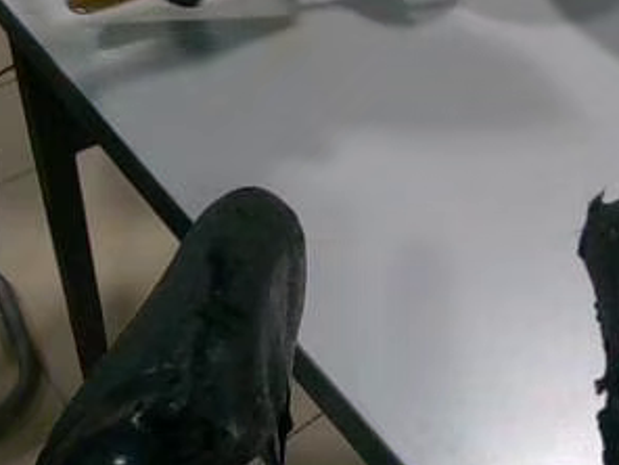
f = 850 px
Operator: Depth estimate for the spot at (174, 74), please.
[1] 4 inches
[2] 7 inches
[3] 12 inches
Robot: 3
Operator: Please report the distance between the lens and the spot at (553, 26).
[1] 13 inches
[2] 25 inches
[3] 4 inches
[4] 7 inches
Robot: 1
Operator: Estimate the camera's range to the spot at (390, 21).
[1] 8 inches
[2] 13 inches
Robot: 2
